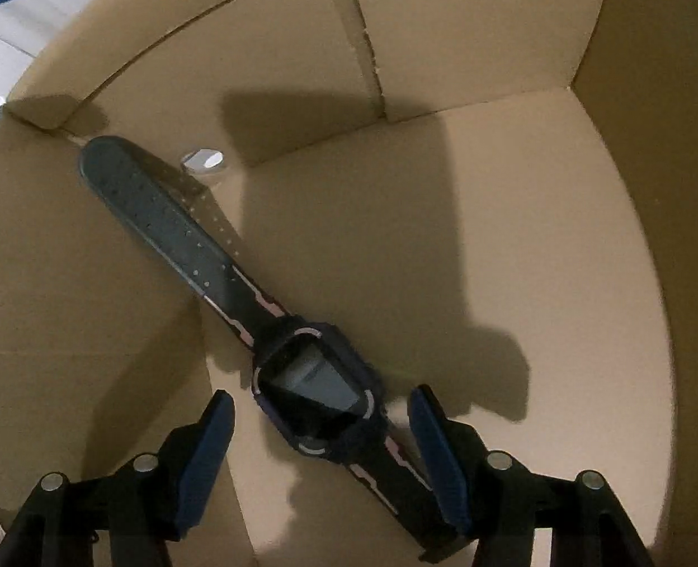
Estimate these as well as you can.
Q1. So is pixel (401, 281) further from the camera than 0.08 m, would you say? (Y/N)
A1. Y

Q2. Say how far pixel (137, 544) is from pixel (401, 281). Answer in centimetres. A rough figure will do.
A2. 13 cm

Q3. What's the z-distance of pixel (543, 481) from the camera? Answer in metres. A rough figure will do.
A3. 0.07 m

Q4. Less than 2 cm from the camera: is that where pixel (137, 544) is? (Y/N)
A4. N

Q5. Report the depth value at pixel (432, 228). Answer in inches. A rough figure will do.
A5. 6 in

